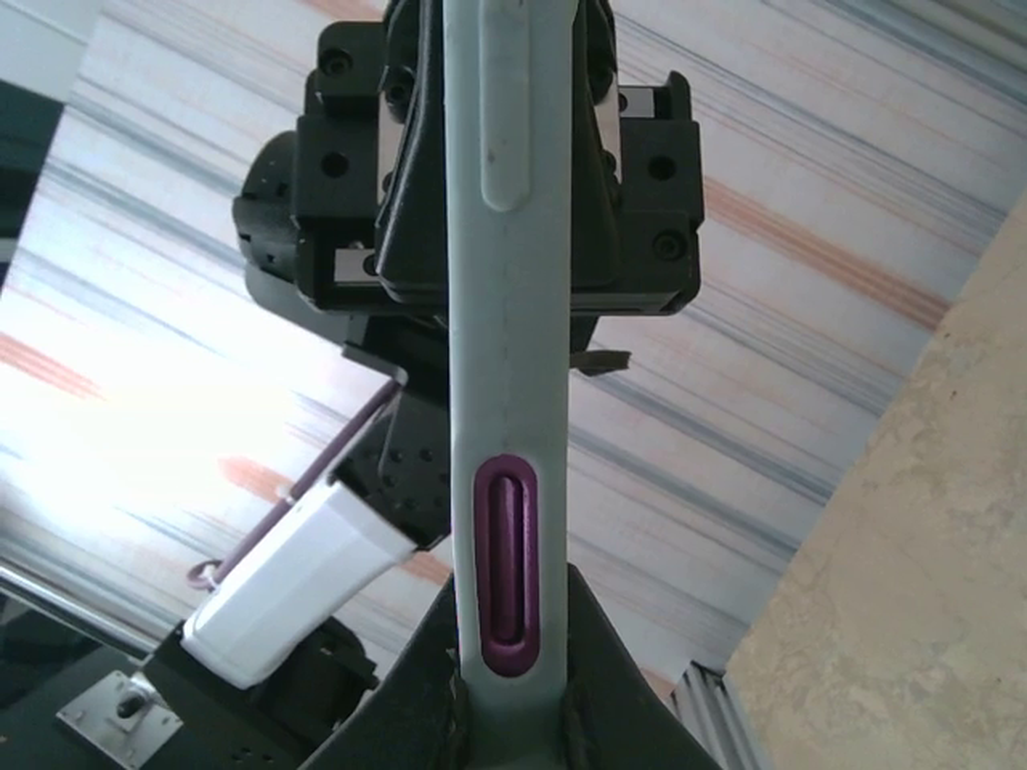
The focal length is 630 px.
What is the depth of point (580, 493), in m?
0.728
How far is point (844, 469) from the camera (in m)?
0.697
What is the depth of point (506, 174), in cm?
6.4
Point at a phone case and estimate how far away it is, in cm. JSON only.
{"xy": [509, 369], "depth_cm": 6.7}
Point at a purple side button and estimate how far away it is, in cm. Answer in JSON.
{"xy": [509, 555], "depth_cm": 7.0}
